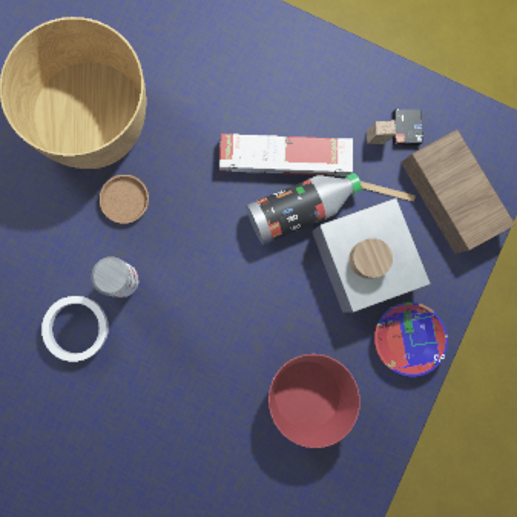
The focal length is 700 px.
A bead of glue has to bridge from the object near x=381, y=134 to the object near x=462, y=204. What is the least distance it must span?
Approximately 38mm.
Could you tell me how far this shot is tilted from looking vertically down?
Approximately 6 deg.
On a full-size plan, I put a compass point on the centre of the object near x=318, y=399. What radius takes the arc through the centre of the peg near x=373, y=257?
Approximately 214mm.
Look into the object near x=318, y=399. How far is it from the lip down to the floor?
Approximately 69mm.
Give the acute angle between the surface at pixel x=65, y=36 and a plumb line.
Approximately 3 deg.
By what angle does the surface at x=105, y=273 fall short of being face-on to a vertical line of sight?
Approximately 1 deg.
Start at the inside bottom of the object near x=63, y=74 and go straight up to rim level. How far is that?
Approximately 143mm.
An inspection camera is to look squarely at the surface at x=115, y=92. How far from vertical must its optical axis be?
Approximately 0 deg.
